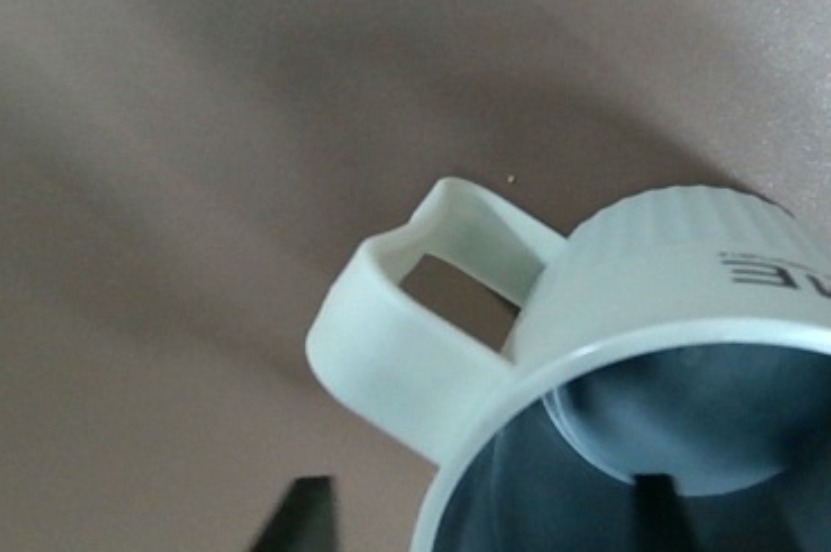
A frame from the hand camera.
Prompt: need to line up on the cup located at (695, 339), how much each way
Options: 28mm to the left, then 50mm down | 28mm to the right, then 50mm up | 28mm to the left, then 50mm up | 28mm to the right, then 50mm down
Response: 28mm to the right, then 50mm up

